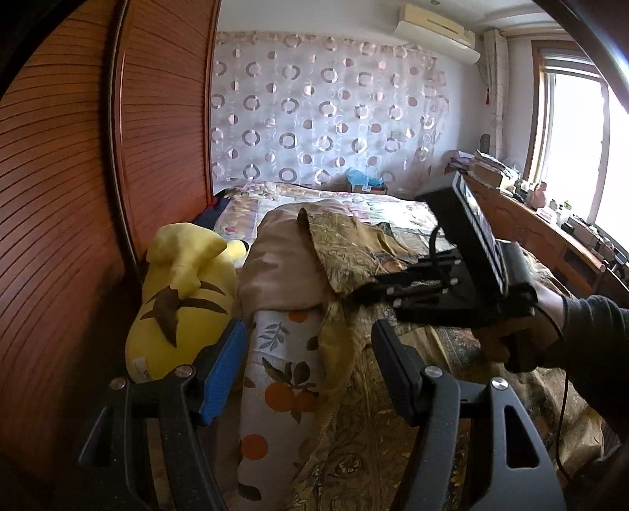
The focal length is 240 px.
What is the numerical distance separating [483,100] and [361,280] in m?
2.826

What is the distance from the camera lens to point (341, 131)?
1854mm

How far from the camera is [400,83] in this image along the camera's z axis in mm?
1591

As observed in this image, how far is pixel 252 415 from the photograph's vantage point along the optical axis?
0.158 metres

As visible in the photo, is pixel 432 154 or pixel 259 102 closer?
pixel 259 102

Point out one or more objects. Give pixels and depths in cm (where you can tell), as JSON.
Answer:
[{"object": "tan pillow", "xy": [275, 267], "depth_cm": 29.2}, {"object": "brown-gold patterned shirt", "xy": [354, 452], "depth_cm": 13.7}, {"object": "yellow plush toy", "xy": [177, 299], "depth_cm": 35.0}, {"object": "wooden sideboard", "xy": [550, 236]}, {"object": "wooden wardrobe doors", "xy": [79, 197]}]

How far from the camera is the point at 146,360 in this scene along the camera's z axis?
11.36 inches

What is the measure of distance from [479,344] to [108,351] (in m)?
0.782

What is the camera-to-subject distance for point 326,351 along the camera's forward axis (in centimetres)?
19.4

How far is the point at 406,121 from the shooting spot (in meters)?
1.791

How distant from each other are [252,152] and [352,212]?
1202 mm

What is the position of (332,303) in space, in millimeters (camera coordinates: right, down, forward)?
(24, 36, 240)

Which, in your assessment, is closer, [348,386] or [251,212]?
[348,386]

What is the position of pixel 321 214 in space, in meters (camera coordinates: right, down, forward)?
(0.022, -0.086, 0.397)

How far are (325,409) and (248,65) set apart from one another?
227.4 cm

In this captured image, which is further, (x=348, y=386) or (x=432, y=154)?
(x=432, y=154)

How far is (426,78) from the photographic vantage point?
60.54 inches

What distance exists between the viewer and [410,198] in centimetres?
218.9
